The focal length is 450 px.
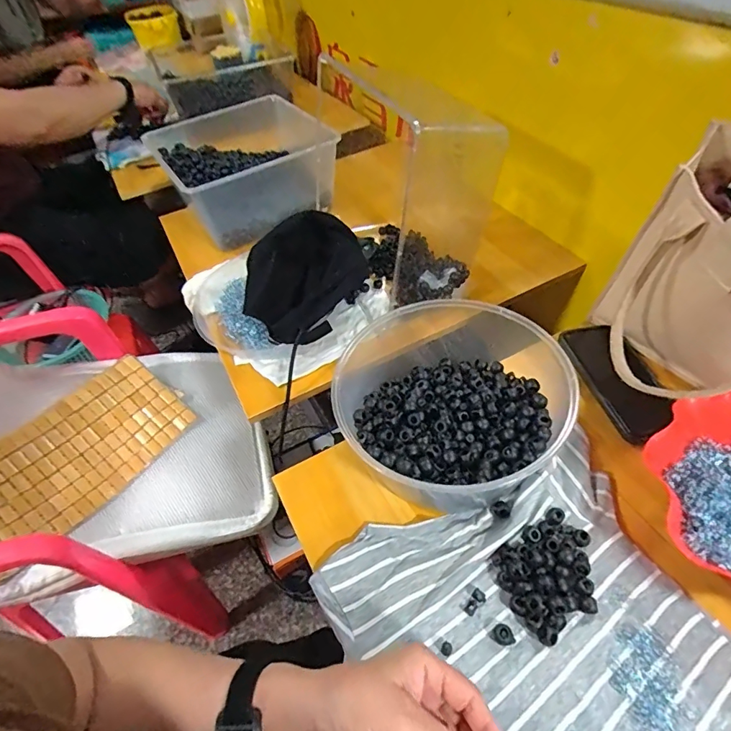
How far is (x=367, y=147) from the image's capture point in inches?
44.57

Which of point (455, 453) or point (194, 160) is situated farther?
point (194, 160)

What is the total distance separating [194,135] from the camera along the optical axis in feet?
3.152

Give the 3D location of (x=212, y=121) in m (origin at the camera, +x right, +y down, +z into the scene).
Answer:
(-0.322, -0.514, 0.953)

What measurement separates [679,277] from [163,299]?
4.782 ft

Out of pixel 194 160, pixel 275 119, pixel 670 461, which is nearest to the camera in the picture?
pixel 670 461

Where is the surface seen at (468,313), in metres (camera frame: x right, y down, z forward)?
(0.155, -0.079, 0.681)

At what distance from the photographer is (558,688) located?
35.0cm

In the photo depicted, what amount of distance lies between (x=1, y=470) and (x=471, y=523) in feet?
2.304

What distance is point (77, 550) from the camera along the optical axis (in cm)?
55.1

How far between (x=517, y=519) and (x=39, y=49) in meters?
2.174

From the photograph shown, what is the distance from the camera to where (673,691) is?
34.2 centimetres

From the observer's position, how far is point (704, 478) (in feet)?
1.347

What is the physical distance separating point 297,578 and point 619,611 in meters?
0.593

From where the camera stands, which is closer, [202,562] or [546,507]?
[546,507]

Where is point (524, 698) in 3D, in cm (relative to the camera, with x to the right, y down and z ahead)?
(12.4, 25.8, 34.8)

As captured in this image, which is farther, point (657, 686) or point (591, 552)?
point (591, 552)

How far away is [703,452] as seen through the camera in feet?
1.434

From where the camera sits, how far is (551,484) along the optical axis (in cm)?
44.9

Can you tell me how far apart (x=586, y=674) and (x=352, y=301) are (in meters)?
0.545

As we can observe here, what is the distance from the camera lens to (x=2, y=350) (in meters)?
0.971

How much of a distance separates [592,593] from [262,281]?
1.643 feet

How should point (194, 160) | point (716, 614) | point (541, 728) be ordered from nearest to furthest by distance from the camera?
point (541, 728) < point (716, 614) < point (194, 160)
